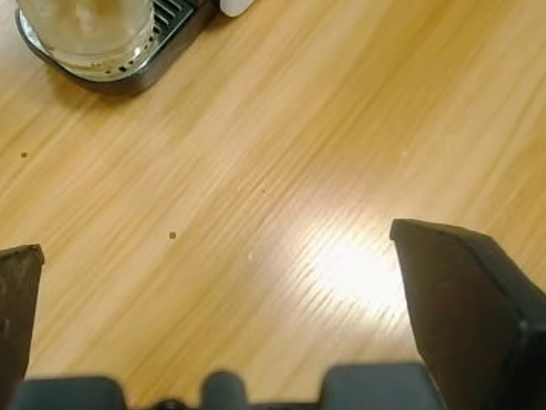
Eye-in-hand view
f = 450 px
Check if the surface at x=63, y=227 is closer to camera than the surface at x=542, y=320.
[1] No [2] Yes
1
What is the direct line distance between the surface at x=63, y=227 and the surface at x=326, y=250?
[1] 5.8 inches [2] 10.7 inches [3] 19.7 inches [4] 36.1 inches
1
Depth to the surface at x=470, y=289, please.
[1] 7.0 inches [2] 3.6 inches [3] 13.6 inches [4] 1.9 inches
2
